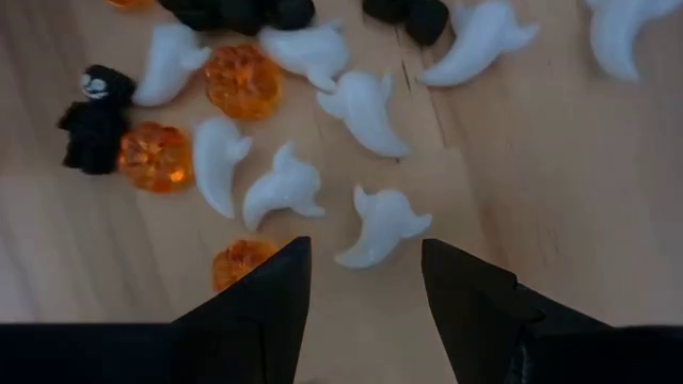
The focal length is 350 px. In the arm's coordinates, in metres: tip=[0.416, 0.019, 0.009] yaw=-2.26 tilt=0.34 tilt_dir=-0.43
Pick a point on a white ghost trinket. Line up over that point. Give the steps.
White ghost trinket: pixel (392, 224)
Where the gripper would land: (376, 251)
Error right in the picture ~ 0.005 m
Error up in the picture ~ 0.009 m
Picture right, in the arm's axes = (cos(yaw), sin(yaw)) = (cos(-2.26), sin(-2.26)) = (-0.636, -0.772)
Picture up, in the arm's axes = (-sin(yaw), cos(yaw)) = (0.772, -0.636)
Move = error right * picture right + error up * picture up = 0.005 * (-0.636, -0.772) + 0.009 * (0.772, -0.636) = (0.004, -0.010) m
Goal = tip + move = (0.416, 0.019) + (0.004, -0.010) = (0.420, 0.009) m
Length of the move = sqrt(0.004**2 + (-0.010)**2) = 0.011 m
Already lined up (within 0.02 m)? 0.011 < 0.02, so yes
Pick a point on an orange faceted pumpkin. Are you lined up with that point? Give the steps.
Orange faceted pumpkin: pixel (242, 75)
Where the gripper would land: (376, 251)
Error right in the picture ~ -0.041 m
Error up in the picture ~ 0.058 m
Picture right, in the arm's axes = (cos(yaw), sin(yaw)) = (cos(-2.26), sin(-2.26)) = (-0.636, -0.772)
Picture up, in the arm's axes = (-sin(yaw), cos(yaw)) = (0.772, -0.636)
Move = error right * picture right + error up * picture up = -0.041 * (-0.636, -0.772) + 0.058 * (0.772, -0.636) = (0.071, -0.005) m
Goal = tip + move = (0.416, 0.019) + (0.071, -0.005) = (0.487, 0.014) m
Length of the move = sqrt(0.071**2 + (-0.005)**2) = 0.071 m
Lined up (within 0.02 m)? 0.071 >= 0.02, so no
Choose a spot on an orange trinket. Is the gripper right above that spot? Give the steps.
Orange trinket: pixel (238, 260)
Where the gripper would land: (376, 251)
Error right in the picture ~ -0.046 m
Error up in the picture ~ -0.002 m
Picture right, in the arm's axes = (cos(yaw), sin(yaw)) = (cos(-2.26), sin(-2.26)) = (-0.636, -0.772)
Picture up, in the arm's axes = (-sin(yaw), cos(yaw)) = (0.772, -0.636)
Move = error right * picture right + error up * picture up = -0.046 * (-0.636, -0.772) + (-0.002) * (0.772, -0.636) = (0.028, 0.037) m
Goal = tip + move = (0.416, 0.019) + (0.028, 0.037) = (0.444, 0.056) m
Length of the move = sqrt(0.028**2 + 0.037**2) = 0.046 m
Lined up (within 0.02 m)? 0.046 >= 0.02, so no
